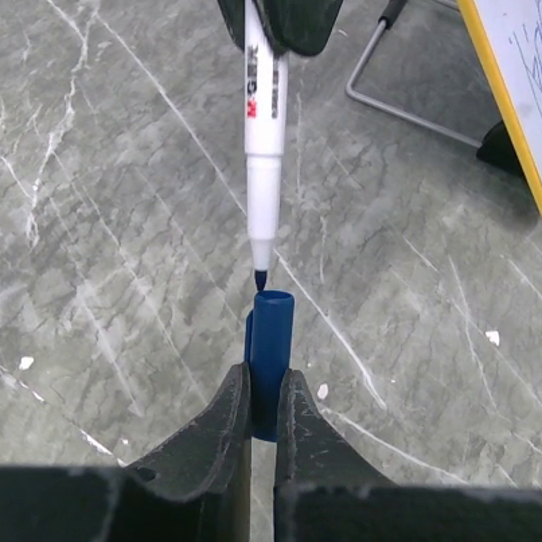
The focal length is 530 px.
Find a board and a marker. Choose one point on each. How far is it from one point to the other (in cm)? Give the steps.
Board: pixel (527, 34), depth ≈ 29.3 cm
Marker: pixel (264, 67), depth ≈ 11.7 cm
Difference in the image plane ≈ 17.3 cm
Depth difference = 29.3 - 11.7 = 17.6 cm
Straight-line distance = √(difference in the image plane² + depth difference²) = √(17.3² + 17.6²) = 24.7 cm
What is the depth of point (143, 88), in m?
0.340
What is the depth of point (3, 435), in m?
0.230
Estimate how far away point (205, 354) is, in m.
0.263
